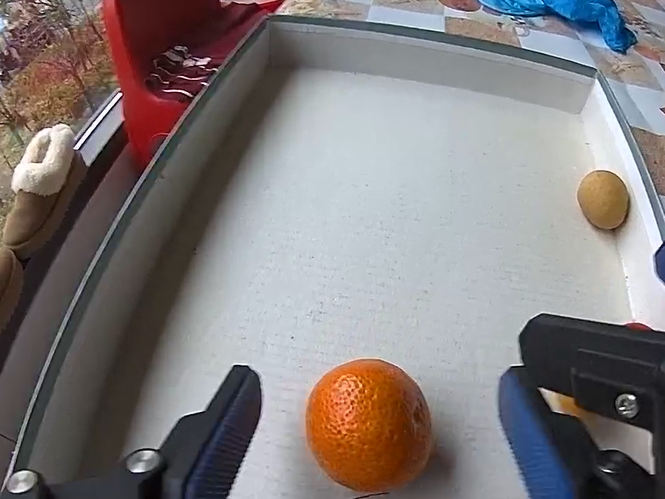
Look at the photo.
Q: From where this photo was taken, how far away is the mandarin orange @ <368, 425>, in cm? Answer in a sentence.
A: From the viewpoint of this photo, the mandarin orange @ <368, 425> is 10.1 centimeters away.
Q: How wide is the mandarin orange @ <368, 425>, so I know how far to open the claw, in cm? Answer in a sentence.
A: The real width of the mandarin orange @ <368, 425> is roughly 3.2 centimeters.
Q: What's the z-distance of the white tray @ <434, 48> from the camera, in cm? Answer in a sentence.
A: The white tray @ <434, 48> sits 24.3 centimeters from the camera.
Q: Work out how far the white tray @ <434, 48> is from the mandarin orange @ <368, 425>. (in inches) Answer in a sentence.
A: Measured point to point, the white tray @ <434, 48> and the mandarin orange @ <368, 425> are 8.6 inches apart.
